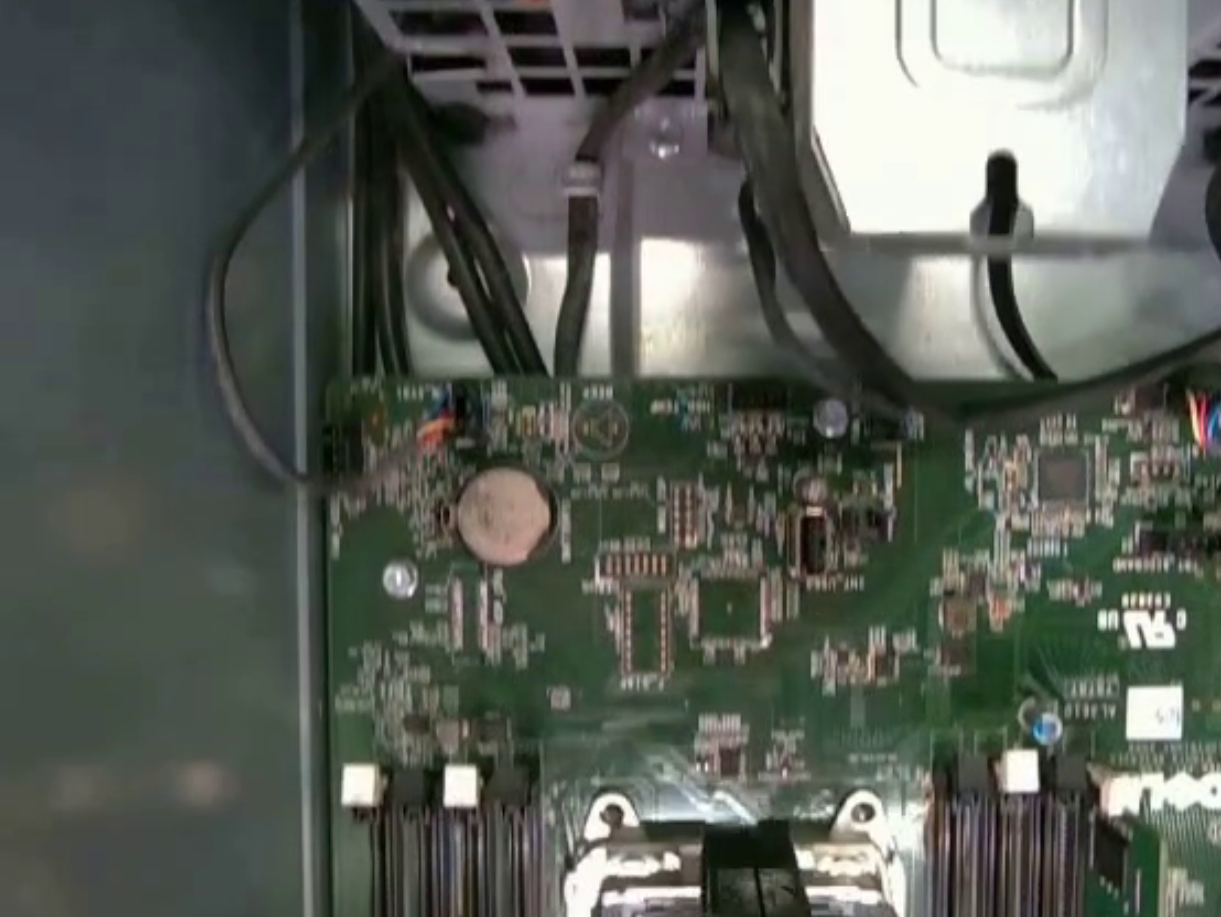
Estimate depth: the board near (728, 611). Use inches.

approximately 7.6 in

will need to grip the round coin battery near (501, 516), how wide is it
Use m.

approximately 0.021 m

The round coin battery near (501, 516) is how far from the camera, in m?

approximately 0.186 m

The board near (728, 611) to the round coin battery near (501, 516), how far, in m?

approximately 0.053 m

